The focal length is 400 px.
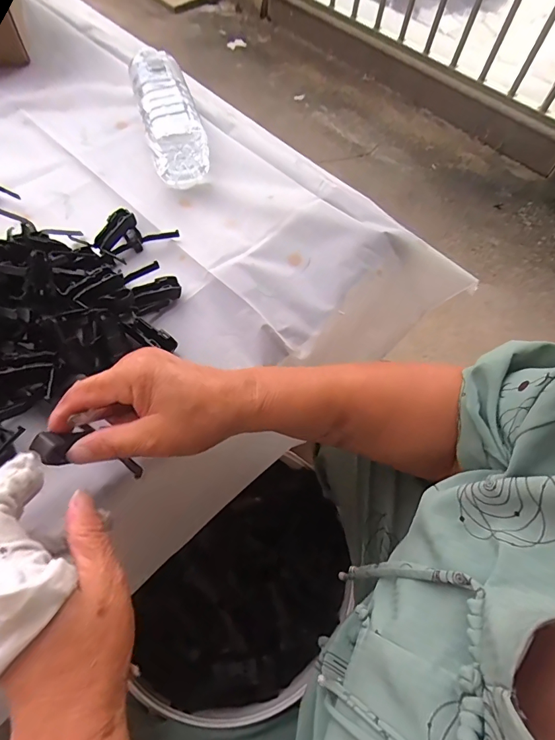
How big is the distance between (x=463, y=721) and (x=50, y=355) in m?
0.329

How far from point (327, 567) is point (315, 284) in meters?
0.325

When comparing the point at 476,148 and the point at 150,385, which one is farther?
the point at 476,148

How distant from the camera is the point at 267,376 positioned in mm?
281

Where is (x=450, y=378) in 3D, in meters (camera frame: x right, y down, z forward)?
(0.137, 0.007, 0.320)

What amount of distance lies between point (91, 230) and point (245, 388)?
26.5 centimetres

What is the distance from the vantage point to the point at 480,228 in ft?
3.934

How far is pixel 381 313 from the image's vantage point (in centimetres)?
39.9

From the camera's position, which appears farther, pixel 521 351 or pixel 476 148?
pixel 476 148

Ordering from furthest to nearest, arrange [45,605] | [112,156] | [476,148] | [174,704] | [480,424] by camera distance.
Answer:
[476,148] > [112,156] > [174,704] > [480,424] > [45,605]

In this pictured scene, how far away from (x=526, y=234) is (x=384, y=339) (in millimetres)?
1123

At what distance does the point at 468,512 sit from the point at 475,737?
0.345 feet

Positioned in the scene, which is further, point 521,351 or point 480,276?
point 480,276

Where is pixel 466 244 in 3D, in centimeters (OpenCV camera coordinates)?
(56.2, -37.5, 120.0)

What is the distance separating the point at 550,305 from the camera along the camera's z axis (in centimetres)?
112.1

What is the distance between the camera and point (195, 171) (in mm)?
440

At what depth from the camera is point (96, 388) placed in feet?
0.802

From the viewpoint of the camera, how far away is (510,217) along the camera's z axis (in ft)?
4.080

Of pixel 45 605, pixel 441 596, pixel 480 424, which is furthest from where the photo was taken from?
pixel 480 424

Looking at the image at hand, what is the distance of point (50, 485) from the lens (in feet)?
0.879

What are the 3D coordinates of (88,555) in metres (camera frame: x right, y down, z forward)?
(-0.104, 0.102, 0.220)

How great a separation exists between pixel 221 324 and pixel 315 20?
204.3cm

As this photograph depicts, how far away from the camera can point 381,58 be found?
159.6 cm
